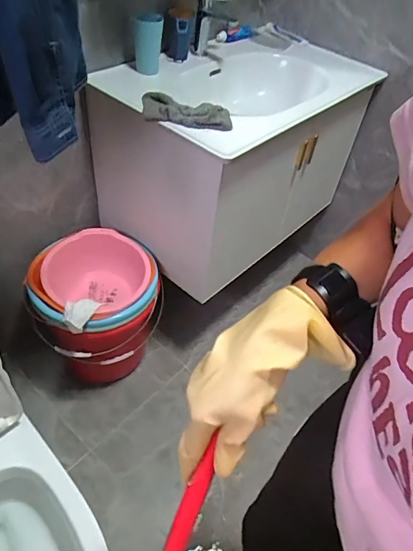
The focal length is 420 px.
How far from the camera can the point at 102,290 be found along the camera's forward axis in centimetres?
126.2

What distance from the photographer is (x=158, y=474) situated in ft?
3.852

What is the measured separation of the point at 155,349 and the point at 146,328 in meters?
0.298

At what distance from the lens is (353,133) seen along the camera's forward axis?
1472 millimetres

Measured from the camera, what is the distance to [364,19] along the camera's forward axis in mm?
1530

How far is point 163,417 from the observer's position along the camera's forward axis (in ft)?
4.387

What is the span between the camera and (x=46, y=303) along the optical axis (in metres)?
1.090

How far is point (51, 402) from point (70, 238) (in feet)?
1.642

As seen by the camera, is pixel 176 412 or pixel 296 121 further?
pixel 176 412

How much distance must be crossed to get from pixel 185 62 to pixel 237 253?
612 millimetres

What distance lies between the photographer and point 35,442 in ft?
2.869

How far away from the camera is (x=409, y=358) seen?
265mm

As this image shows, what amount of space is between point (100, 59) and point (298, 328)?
1.055 metres

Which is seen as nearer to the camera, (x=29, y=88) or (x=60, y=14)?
(x=60, y=14)

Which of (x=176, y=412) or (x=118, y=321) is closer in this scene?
(x=118, y=321)

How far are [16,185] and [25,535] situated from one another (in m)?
0.831

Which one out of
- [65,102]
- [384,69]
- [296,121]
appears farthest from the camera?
[384,69]

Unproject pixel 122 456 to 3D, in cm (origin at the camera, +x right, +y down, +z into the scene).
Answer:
(-24.0, 51.9, 119.7)

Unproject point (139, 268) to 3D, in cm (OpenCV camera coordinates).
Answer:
(-20.6, -2.1, 128.1)

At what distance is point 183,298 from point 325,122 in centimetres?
76.0

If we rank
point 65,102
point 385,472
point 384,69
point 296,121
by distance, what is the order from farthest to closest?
1. point 384,69
2. point 296,121
3. point 65,102
4. point 385,472

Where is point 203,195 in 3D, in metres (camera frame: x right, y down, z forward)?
(-0.009, -0.216, 1.128)

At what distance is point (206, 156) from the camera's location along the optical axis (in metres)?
1.046
